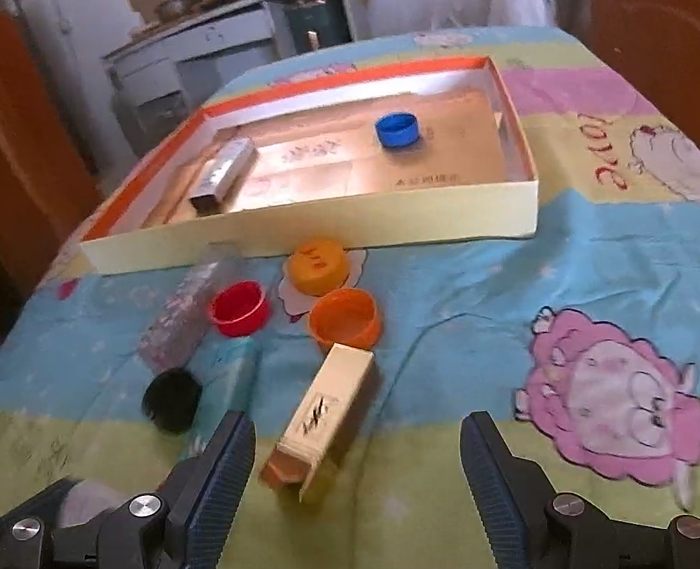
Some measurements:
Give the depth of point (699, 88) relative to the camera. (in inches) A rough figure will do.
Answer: Roughly 19 in
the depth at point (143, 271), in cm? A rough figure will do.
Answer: Roughly 28 cm
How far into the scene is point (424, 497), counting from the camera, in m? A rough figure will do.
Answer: Roughly 0.13 m
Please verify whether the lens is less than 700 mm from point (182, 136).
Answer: Yep
